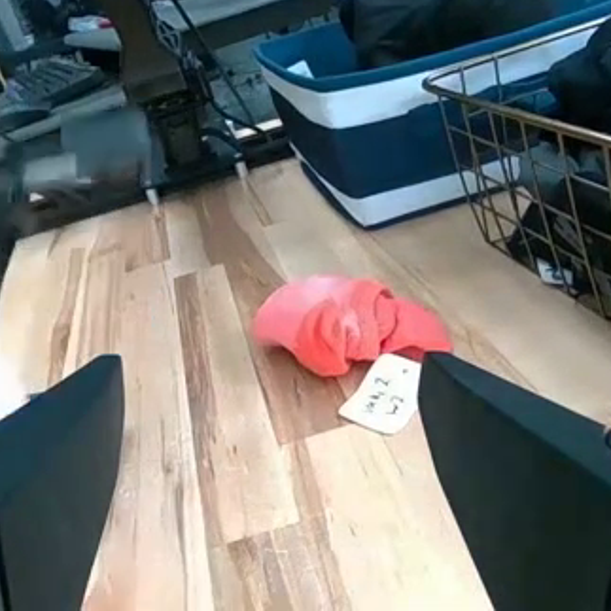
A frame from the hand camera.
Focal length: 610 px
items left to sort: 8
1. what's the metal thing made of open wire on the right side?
it's a wire basket with dark stuff inside.
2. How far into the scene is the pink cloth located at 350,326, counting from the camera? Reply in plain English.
Roughly 341 mm from the viewpoint.
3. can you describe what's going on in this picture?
two dark gripper fingers reach in over a wooden surface toward a crumpled pinkish-red cloth with a handwritten tag. behind it are a striped fabric bin and a wire basket, both holding dark items. the upper left is a blurry clutter of equipment and cables.
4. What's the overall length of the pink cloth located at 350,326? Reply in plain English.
That's around 96 mm.
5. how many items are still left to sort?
8 items
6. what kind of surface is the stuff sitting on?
it's a light wood surface with a patchwork of pale and darker brown planks.
